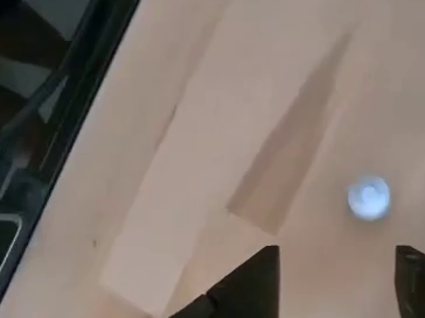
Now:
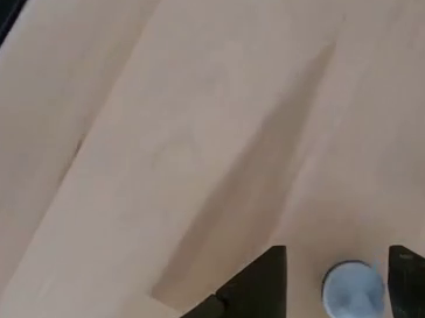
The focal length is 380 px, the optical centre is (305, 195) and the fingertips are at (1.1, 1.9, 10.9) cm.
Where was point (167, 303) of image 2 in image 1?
[239, 218]
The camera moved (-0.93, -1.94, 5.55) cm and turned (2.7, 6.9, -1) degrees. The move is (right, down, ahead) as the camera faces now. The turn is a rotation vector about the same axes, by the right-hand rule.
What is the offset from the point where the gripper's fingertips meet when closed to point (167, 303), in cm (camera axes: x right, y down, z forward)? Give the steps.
In image 1: (239, 218)
Lens distortion: small
Without the rotation = (239, 218) rotated by (-2.7, -6.9, 1) degrees = (190, 235)
Shift in y = 235 - 303 = -68 px
Pixels from centre = 235 - 195 = 40 px
Depth = (focal length * move down - pixels from centre * move ahead) / shift = (380 * (-1.94) - 40 * 5.55) / (-68) = (-737.2 - 222) / (-68) = -959.2 / (-68) = 14.1 cm
Right of the camera = (x - centre x) * depth / focal length = (167 - 305) * 14.1 / 380 = -5.1 cm
Down from the camera = (y - centre y) * depth / focal length = (303 - 195) * 14.1 / 380 = 4.0 cm
Offset = (right, down, depth) - fingertips = (-5.1, 4.0, 14.1) - (1.1, 1.9, 10.9) = (-6.2, 2.1, 3.2) cm
If I closed now, would that point be between the fingertips? no
